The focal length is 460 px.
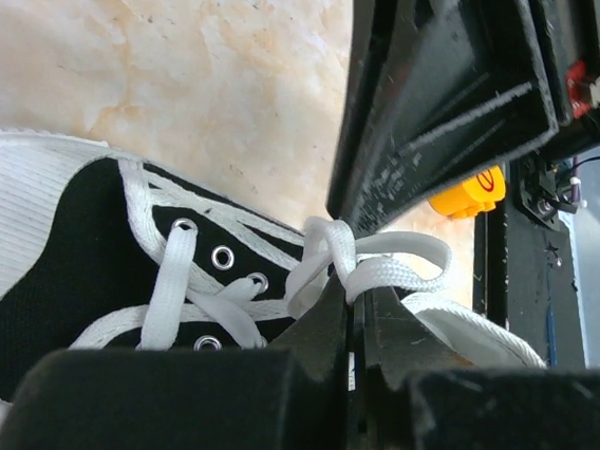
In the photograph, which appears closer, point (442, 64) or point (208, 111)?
point (442, 64)

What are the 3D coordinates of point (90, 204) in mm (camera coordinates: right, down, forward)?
(-63, -6, 147)

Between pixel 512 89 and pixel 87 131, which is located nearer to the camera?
pixel 512 89

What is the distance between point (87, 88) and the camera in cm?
20.1

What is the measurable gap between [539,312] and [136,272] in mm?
333

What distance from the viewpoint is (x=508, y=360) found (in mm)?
187

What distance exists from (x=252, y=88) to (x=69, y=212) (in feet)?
0.460

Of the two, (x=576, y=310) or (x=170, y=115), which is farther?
(x=576, y=310)

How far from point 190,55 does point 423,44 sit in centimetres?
15.2

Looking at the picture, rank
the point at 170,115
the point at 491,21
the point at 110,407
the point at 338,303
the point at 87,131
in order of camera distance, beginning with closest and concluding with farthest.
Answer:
the point at 110,407 → the point at 338,303 → the point at 491,21 → the point at 87,131 → the point at 170,115

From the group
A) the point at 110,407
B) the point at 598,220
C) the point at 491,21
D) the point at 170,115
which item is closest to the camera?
the point at 110,407

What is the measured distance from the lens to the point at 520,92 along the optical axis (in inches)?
5.28

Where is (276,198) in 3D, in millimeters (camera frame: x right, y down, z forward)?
(-11, -14, 242)

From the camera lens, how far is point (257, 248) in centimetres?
16.9

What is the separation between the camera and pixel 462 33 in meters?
0.129

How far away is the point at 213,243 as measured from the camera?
16.2 cm

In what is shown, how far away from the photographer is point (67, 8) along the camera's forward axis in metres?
0.207

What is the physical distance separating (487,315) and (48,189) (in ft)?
0.967

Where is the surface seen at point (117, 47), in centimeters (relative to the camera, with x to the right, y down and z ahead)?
(-8.1, -8.1, 21.6)

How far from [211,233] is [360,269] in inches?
2.38

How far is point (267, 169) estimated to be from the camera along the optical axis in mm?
244

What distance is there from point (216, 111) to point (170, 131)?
2.9 centimetres

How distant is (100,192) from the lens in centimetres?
15.0
